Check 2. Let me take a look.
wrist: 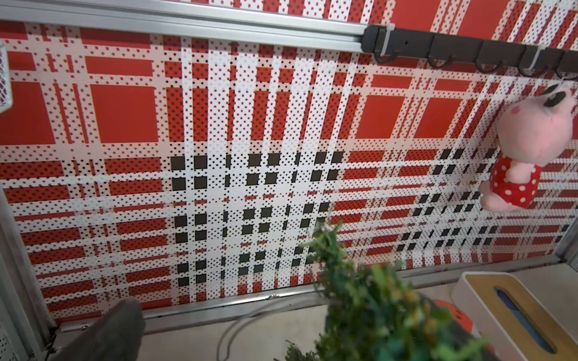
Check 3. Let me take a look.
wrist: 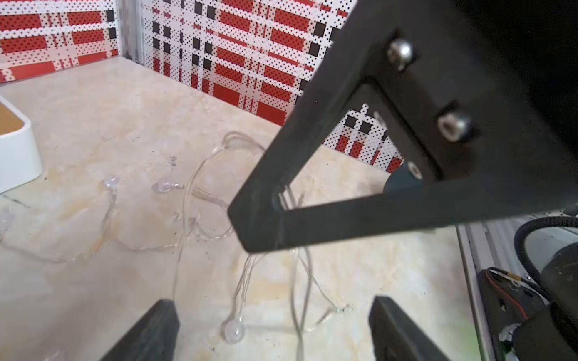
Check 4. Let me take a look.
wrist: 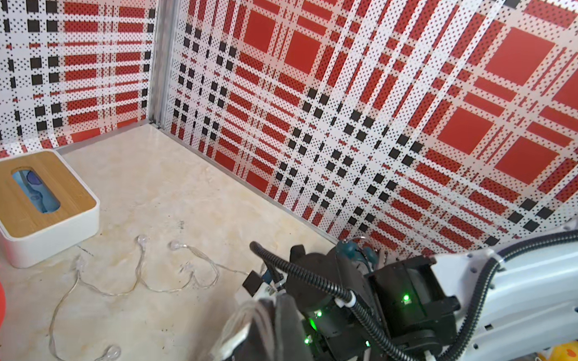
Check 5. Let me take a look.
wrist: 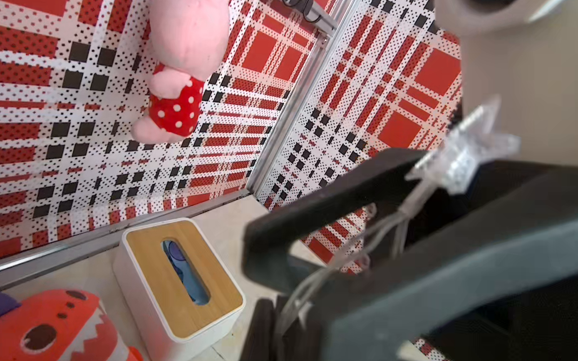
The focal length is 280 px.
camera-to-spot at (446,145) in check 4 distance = 58.7 cm
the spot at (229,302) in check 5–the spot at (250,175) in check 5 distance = 44.8 cm
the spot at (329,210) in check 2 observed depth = 54.0 cm
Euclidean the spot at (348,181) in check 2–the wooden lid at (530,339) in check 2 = 37.7 cm
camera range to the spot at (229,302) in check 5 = 41.2 cm
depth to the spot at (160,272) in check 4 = 48.3 cm
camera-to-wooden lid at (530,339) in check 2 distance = 51.1 cm
